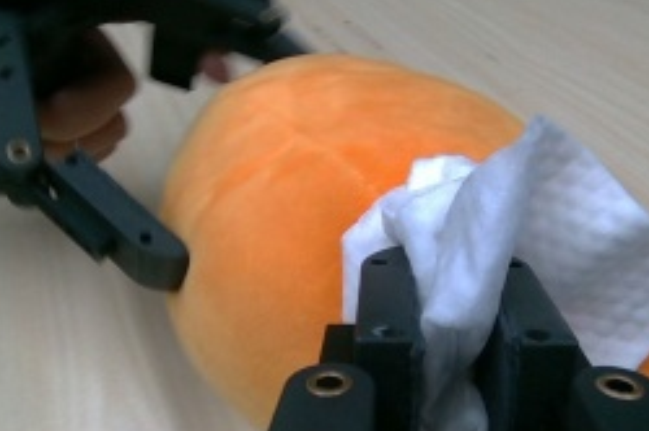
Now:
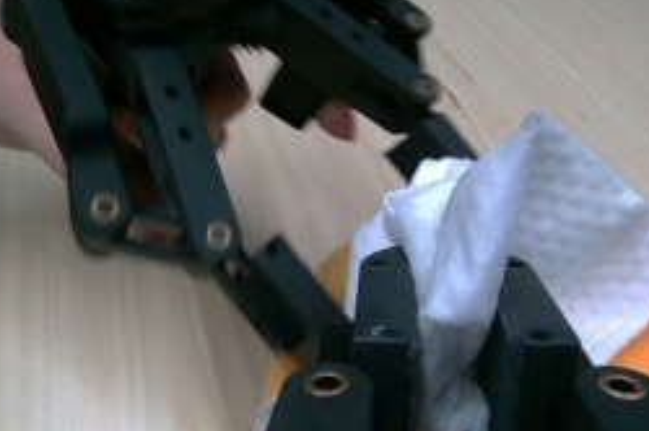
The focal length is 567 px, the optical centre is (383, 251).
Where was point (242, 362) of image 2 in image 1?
[167, 337]
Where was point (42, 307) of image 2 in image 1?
out of view
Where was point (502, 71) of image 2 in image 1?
[411, 34]
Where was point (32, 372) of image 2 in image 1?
out of view
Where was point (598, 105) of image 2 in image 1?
[507, 45]
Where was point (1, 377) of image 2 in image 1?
out of view
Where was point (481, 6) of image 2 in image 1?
out of view
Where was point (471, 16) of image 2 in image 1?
out of view
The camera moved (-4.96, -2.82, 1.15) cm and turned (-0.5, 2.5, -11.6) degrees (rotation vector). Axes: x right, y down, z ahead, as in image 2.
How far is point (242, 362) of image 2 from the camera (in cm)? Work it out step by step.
In image 1: (167, 337)
Lens distortion: small
With the camera's turn undone = (167, 337) rotated by (0.5, -2.5, 11.6) degrees = (126, 285)
Disparity in x = 126 - 242 = -116 px
Pixels from centre = 126 - 383 = -257 px
Depth = (focal length · move right - pixels from centre · move ahead) / disparity = (567 · (-4.96) - (-257) · 1.15) / (-116) = (-2812.32 - (-295.55)) / (-116) = -2516.77 / (-116) = 21.7 cm
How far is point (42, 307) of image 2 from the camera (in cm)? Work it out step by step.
In image 1: out of view, so can't triangulate
Estimated depth ≈ 21.8 cm
